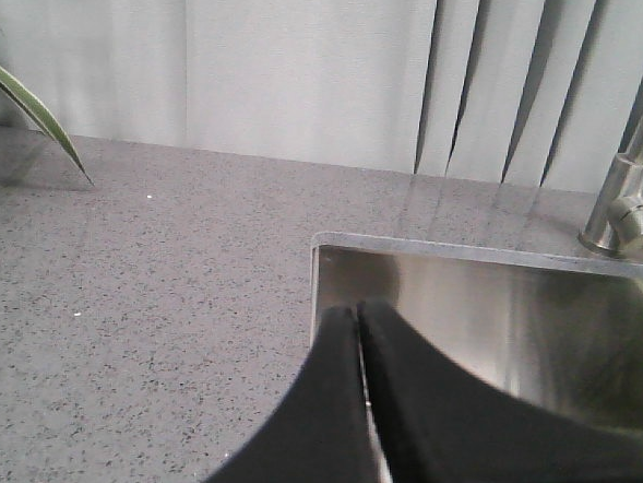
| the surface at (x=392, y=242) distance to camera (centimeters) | 51 |
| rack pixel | not in frame |
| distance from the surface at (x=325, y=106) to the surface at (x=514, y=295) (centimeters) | 30 |
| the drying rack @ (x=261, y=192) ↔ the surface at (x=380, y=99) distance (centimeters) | no drying rack visible |
